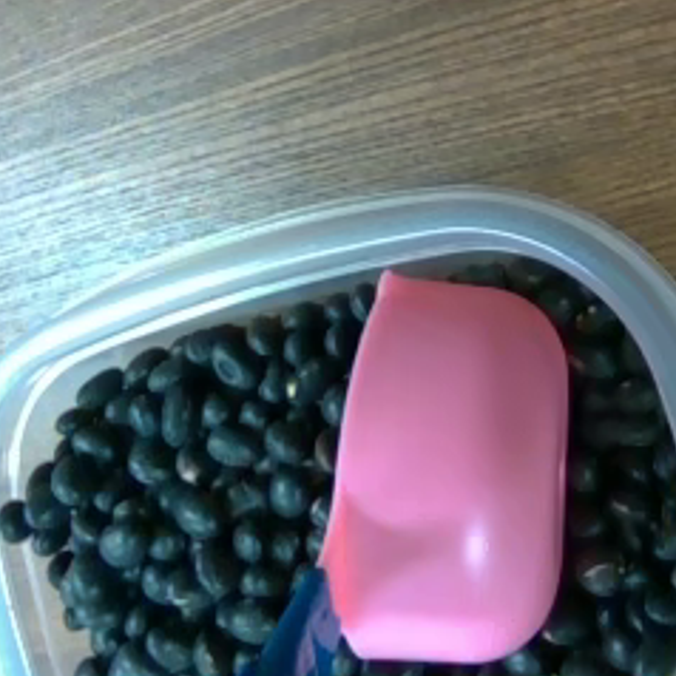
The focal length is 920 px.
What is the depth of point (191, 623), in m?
0.19
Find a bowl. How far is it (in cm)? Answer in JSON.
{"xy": [276, 262], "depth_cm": 17.5}
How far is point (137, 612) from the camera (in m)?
0.19
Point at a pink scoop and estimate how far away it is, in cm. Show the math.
Position in the image: (447, 512)
Endpoints: (425, 661), (483, 288)
Apparent size = √((483 − 425)² + (661 − 288)²) = 377 px
Physical size ≈ 6.7 cm
Distance from the camera = focal length × physical size ÷ apparent size = 920 × 6.7 ÷ 377 = 16.4 cm
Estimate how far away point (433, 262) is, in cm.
17.8
